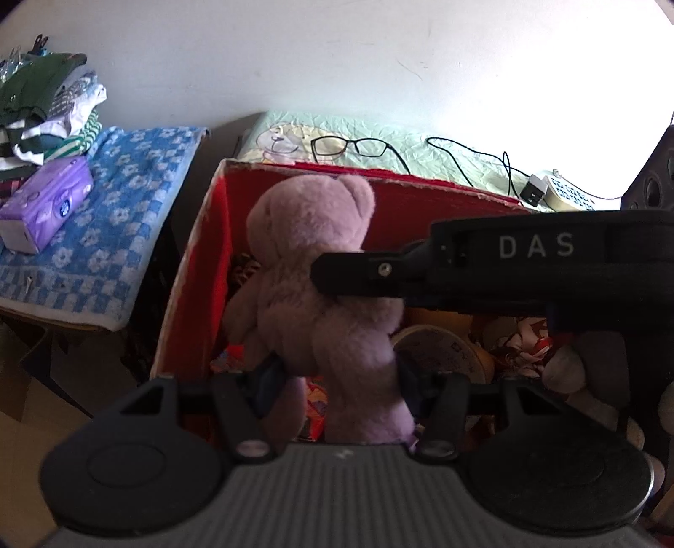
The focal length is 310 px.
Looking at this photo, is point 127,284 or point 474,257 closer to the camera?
point 474,257

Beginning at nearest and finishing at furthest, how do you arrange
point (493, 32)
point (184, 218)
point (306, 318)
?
point (306, 318) → point (493, 32) → point (184, 218)

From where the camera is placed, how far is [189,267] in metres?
0.136

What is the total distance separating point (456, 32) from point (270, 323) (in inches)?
23.64

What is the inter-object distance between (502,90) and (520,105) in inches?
2.39

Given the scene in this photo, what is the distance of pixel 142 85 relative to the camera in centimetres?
45.1

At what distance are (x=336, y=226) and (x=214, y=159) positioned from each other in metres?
0.622

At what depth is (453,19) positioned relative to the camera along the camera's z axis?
39.6 cm

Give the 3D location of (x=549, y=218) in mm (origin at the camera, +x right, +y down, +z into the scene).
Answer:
(47, -14, 61)

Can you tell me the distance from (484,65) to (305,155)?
0.407m

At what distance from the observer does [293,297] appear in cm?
12.8

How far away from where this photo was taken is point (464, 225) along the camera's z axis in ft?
0.239

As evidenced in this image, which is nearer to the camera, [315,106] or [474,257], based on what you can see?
[474,257]

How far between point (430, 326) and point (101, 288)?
1.067 ft

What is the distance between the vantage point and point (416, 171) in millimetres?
477

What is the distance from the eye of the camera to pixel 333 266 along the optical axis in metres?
0.119

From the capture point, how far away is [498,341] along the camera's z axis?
0.251 m

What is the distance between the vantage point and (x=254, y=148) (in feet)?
1.430

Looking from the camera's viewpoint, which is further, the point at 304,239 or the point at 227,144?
the point at 227,144

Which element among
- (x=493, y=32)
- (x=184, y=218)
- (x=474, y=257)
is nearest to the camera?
(x=474, y=257)

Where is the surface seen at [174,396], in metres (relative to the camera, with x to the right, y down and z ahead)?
(-0.050, 0.034, 0.077)

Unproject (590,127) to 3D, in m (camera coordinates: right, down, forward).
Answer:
(0.605, -0.379, 0.534)
